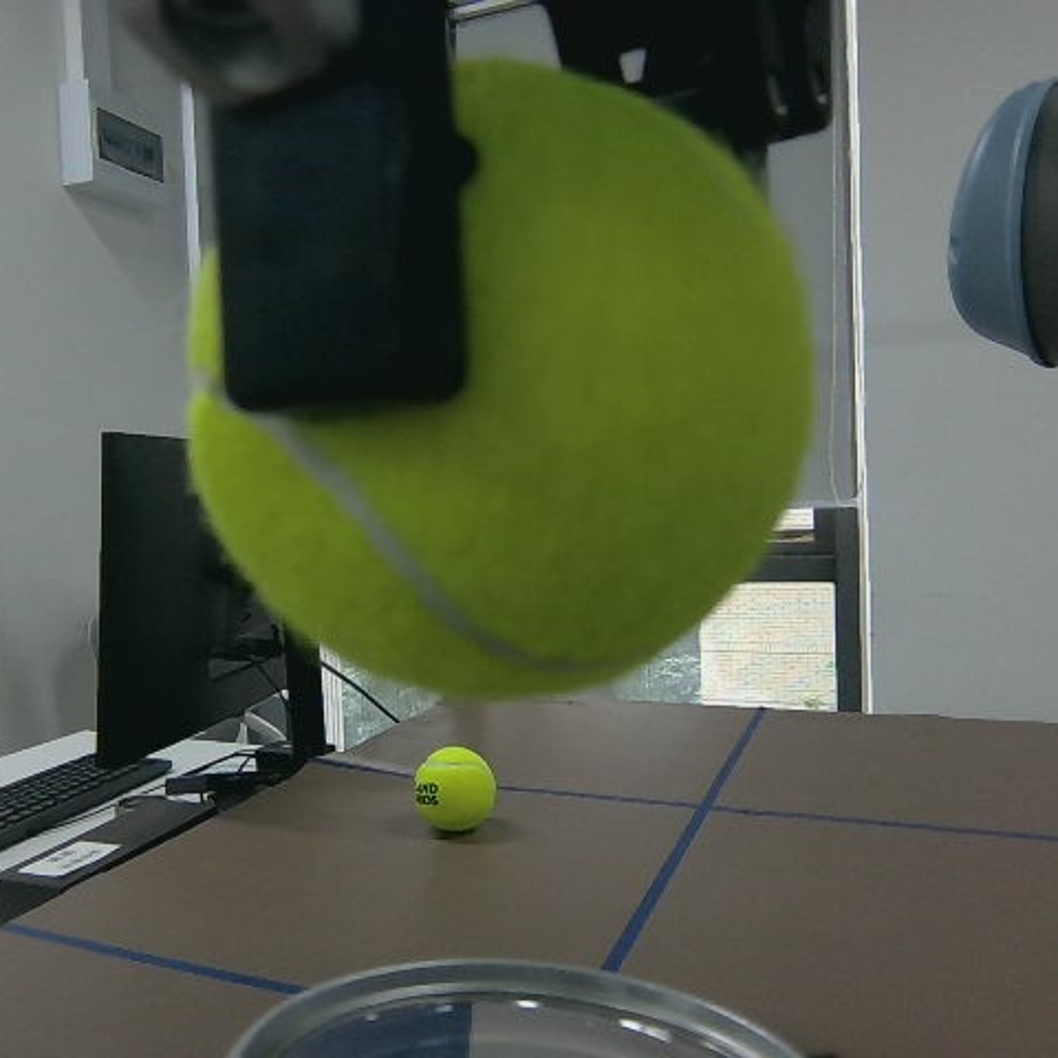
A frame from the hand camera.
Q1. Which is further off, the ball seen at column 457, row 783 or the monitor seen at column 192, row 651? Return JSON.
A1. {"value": "monitor"}

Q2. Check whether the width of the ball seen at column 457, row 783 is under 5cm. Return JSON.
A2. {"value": false}

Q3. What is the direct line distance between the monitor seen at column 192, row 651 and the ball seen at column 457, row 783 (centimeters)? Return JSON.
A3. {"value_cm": 38.5}

